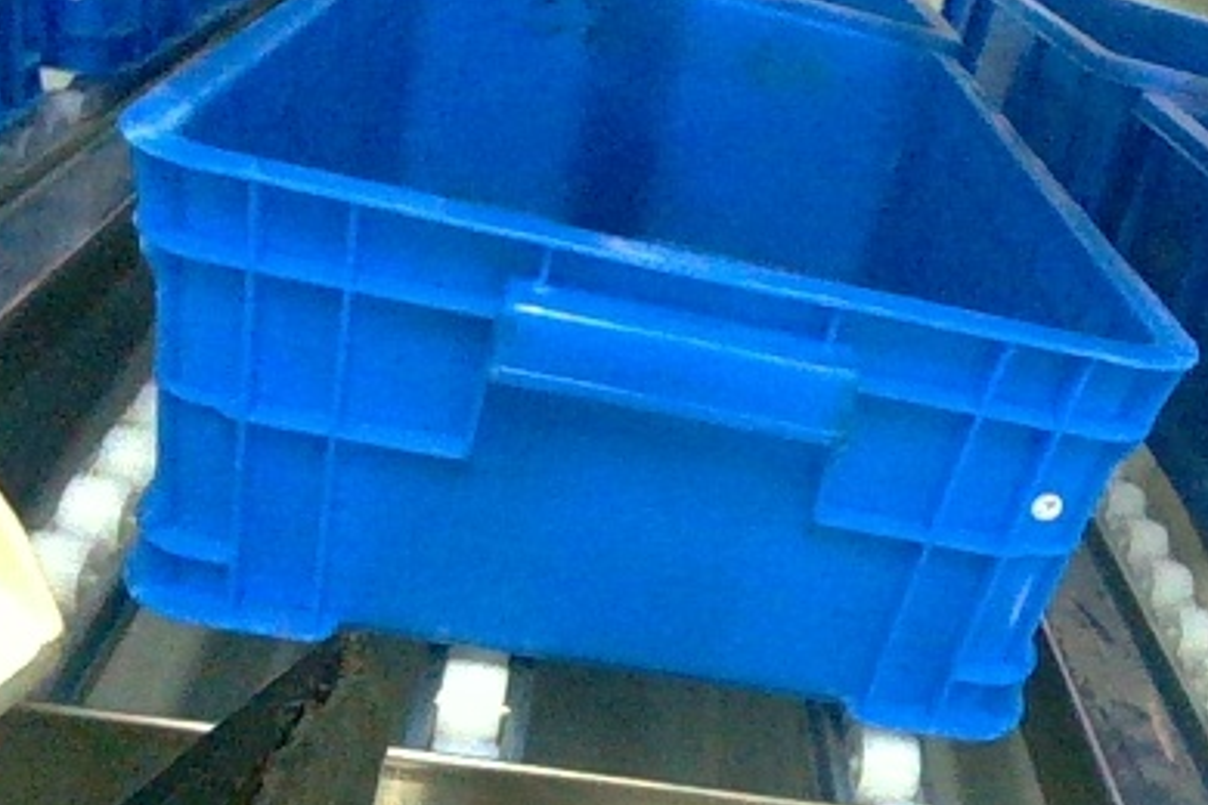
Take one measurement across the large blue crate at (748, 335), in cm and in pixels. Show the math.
True size ≈ 29.6 cm
Endpoints: (147, 246), (1164, 397)
Size in pixels = √((1164 − 147)² + (397 − 246)²) = 1028 px
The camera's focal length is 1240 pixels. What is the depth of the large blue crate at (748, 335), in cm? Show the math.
Depth = focal length × true size / size in pixels = 1240 × 29.6 / 1028 = 35.7 cm
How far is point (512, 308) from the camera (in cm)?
33.6
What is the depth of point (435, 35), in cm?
70.7
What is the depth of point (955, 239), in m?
0.63
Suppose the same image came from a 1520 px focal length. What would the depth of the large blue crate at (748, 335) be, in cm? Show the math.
Depth = focal length × true size / size in pixels = 1520 × 29.6 / 1028 = 43.8 cm
